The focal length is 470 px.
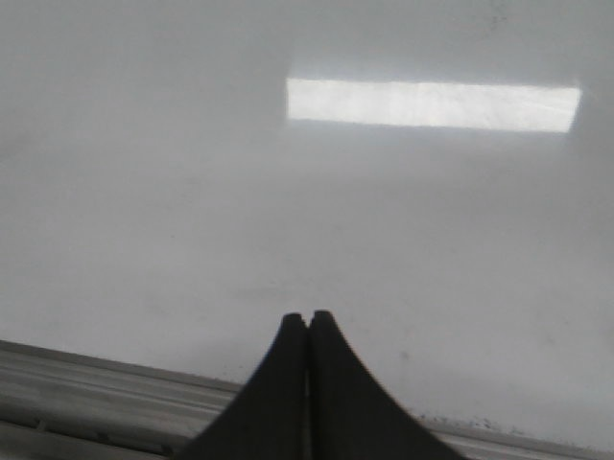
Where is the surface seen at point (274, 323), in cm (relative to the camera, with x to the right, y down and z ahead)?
(-1.8, 5.0, 22.9)

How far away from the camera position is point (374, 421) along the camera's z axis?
2.81 inches

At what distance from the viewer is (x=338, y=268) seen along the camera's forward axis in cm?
23.0

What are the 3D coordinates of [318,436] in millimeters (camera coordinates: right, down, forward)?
(2, 40, 88)

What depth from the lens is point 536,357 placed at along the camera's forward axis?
20.8cm

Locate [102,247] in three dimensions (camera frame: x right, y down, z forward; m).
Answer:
(-0.109, 0.014, 0.246)

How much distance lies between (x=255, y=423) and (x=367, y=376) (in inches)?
0.97

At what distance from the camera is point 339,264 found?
0.231m

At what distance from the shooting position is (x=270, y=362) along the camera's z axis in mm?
90

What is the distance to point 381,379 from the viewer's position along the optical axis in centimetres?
21.8

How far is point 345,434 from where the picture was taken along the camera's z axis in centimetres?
6.8

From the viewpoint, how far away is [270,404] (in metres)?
0.076

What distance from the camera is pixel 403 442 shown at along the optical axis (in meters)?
0.066
